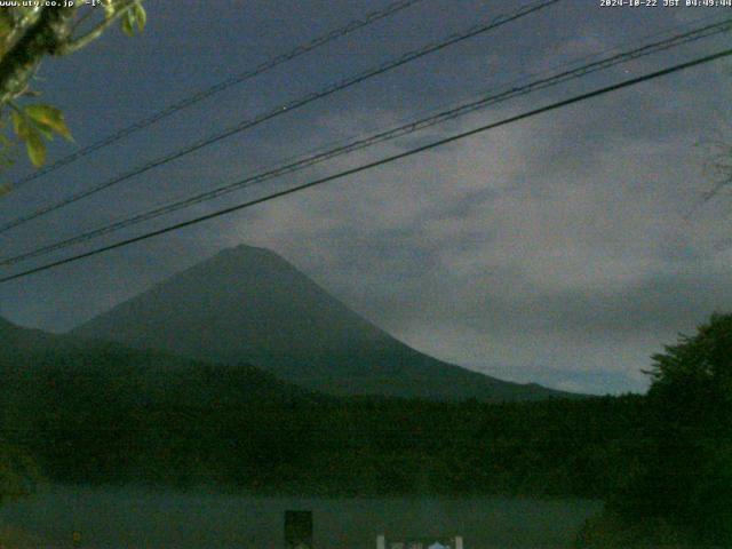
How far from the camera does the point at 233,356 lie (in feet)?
101

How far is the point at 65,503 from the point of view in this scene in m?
21.9

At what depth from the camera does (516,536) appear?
1695cm

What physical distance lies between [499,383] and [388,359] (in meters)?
6.74

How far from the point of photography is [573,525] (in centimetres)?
1680

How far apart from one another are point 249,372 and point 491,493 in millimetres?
8455

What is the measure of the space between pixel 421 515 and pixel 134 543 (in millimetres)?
6210

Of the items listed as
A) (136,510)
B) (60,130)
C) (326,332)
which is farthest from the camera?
(326,332)

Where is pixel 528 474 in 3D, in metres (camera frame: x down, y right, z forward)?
(3.54, 2.89, 17.66)

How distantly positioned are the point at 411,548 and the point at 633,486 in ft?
20.3

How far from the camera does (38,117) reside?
3.29 meters

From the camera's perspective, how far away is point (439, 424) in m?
18.6

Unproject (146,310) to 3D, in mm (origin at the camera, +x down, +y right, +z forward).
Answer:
(1323, -8041, 36500)

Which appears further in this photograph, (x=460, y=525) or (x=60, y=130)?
(x=460, y=525)

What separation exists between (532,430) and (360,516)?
364 cm

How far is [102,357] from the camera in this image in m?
26.6

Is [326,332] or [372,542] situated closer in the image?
[372,542]

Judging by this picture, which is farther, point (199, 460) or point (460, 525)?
point (199, 460)

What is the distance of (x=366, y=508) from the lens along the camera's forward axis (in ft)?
61.5

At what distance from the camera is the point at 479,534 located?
57.1 ft

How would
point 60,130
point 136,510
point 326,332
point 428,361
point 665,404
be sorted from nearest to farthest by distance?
1. point 60,130
2. point 665,404
3. point 136,510
4. point 428,361
5. point 326,332

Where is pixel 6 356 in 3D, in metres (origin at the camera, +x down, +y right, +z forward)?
(2.22, -9.75, 26.95)

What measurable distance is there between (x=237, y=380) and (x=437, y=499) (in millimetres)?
7446
